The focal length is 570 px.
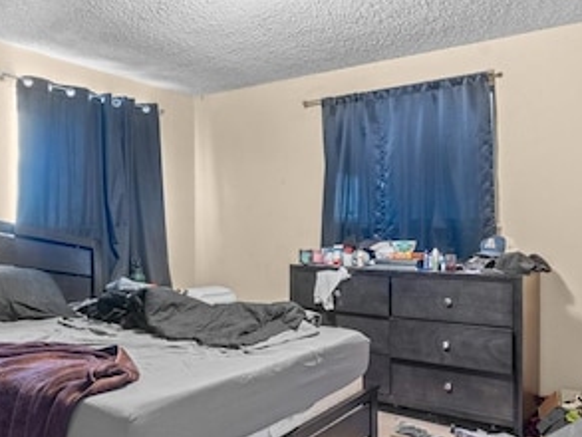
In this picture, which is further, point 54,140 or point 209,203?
point 209,203

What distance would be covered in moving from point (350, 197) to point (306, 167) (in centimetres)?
49

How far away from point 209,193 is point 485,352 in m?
2.72

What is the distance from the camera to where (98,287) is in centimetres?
392

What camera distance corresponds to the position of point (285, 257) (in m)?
4.69

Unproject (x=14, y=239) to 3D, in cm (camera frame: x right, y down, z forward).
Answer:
(-180, 14, 353)

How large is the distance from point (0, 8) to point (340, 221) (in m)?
2.65

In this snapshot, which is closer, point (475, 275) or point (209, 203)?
point (475, 275)

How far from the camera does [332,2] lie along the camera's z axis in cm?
317

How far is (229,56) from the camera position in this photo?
402 cm

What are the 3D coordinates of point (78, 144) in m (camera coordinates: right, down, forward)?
(-1.56, -0.54, 4.01)

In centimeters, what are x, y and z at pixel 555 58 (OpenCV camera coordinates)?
(161, -98, 368)

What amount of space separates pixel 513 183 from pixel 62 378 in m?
3.07

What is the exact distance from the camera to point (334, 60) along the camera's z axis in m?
4.21

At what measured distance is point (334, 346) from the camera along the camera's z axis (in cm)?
248

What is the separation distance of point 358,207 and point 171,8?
1959 mm

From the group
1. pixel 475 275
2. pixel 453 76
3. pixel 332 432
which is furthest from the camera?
pixel 453 76

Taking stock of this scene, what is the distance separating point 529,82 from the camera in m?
3.76

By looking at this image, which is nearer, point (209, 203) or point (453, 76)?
point (453, 76)

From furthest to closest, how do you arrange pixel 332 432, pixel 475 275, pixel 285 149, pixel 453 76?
pixel 285 149 > pixel 453 76 > pixel 475 275 > pixel 332 432

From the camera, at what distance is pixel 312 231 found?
4568 millimetres

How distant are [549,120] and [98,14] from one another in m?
2.81

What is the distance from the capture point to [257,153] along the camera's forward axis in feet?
15.9
